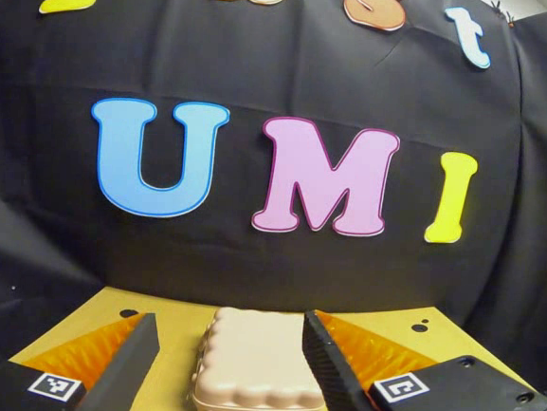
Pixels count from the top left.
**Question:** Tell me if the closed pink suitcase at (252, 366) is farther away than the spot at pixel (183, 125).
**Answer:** No

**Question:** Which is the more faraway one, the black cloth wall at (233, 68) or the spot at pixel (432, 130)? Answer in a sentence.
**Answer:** Seen from the camera, of the black cloth wall at (233, 68) and the spot at pixel (432, 130) the further one is the spot at pixel (432, 130).

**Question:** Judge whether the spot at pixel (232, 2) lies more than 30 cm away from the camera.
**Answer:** Yes

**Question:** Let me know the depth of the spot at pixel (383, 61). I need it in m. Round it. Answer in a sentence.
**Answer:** The estimated depth of the spot at pixel (383, 61) from the camera is 0.73 m.

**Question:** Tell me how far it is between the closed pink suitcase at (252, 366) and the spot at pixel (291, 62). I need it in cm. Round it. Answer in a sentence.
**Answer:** The closed pink suitcase at (252, 366) and the spot at pixel (291, 62) sit about 77 cm from each other.

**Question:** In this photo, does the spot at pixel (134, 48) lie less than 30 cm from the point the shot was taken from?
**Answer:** No

